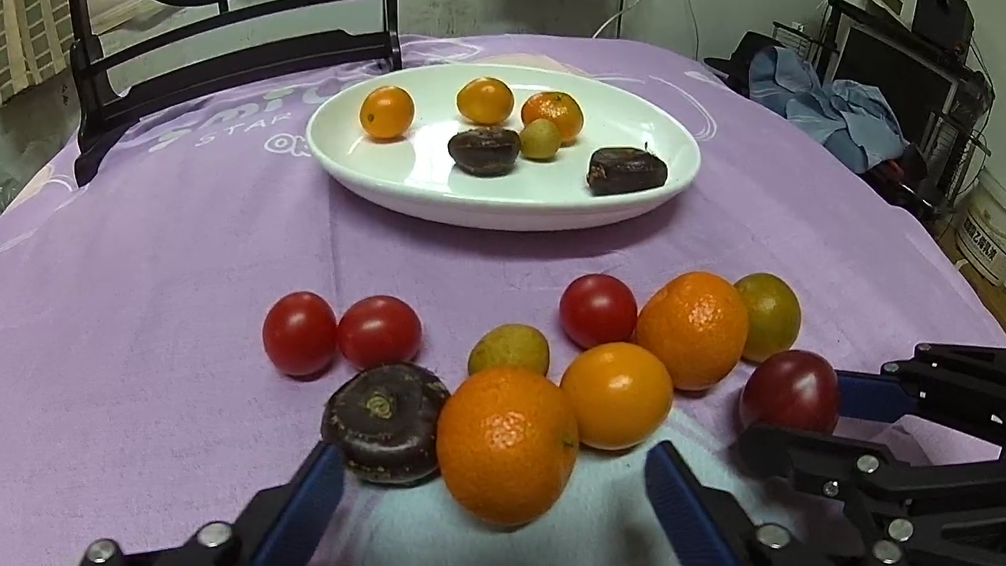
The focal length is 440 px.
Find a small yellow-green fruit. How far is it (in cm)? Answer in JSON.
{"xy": [509, 351], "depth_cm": 14.3}
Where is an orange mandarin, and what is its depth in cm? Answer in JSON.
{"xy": [506, 445], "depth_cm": 10.4}
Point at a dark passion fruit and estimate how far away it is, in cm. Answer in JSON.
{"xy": [385, 423], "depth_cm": 12.6}
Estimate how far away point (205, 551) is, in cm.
6.1
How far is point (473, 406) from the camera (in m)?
0.11
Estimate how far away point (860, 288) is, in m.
0.21
